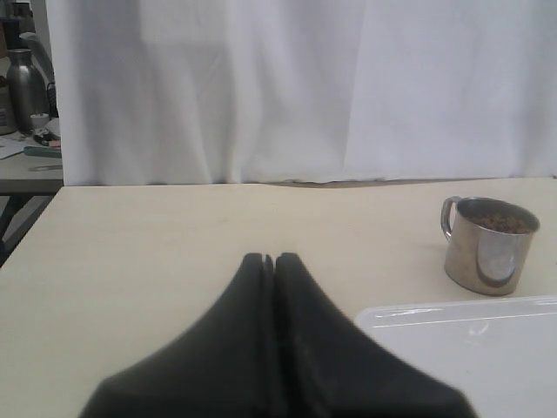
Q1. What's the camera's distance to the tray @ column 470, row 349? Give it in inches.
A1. About 15.2 inches

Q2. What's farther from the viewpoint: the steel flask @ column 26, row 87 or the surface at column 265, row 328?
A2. The steel flask @ column 26, row 87

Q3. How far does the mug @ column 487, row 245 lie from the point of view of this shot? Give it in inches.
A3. About 17.4 inches

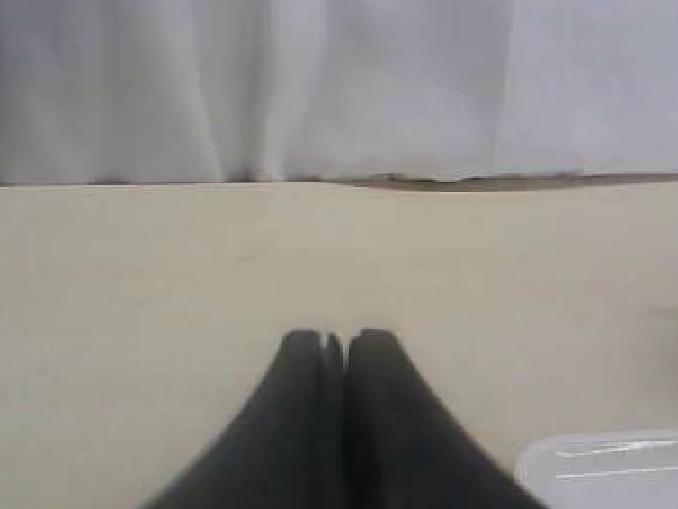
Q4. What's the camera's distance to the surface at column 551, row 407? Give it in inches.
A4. About 18.2 inches

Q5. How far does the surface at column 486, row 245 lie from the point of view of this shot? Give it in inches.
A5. About 24.4 inches

